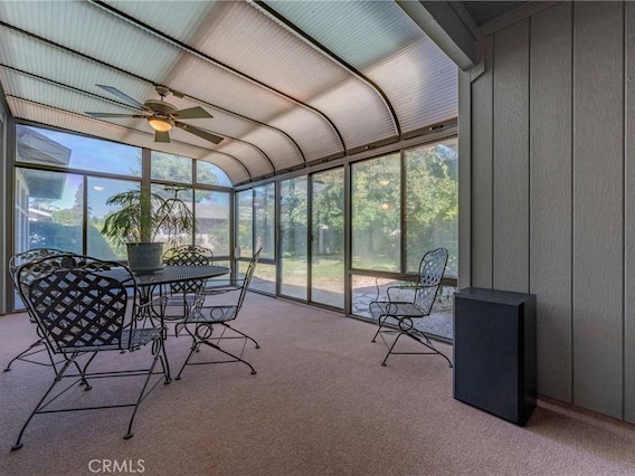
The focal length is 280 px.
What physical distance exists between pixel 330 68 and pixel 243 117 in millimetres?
1604

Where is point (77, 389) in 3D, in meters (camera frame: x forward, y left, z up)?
(2.03, 1.76, -1.11)

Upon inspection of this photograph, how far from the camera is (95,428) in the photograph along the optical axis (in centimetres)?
162

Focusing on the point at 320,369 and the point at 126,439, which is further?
the point at 320,369

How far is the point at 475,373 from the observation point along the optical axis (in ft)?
6.04

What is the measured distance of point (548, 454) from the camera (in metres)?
1.45

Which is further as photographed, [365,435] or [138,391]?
[138,391]

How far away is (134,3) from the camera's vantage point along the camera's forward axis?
2068 millimetres

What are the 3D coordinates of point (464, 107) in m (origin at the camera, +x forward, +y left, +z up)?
(2.26, -1.18, 1.05)

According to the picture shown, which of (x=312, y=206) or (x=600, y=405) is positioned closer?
(x=600, y=405)

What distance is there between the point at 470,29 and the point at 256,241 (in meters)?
4.82

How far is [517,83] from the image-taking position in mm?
2036

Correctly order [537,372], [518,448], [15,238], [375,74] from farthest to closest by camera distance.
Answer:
[15,238]
[375,74]
[537,372]
[518,448]

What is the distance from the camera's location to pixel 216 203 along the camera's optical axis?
6.22m

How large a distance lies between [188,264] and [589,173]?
379 centimetres

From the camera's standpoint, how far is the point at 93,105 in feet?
12.1

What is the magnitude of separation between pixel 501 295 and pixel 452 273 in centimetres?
111

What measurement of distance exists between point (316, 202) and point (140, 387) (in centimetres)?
333

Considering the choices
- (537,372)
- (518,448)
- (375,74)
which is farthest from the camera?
(375,74)

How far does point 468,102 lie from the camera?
223 cm

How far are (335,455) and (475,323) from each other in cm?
117

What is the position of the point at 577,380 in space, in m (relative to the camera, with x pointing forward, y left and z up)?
(1.82, -1.68, -0.92)

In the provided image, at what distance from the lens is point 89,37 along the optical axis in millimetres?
2428
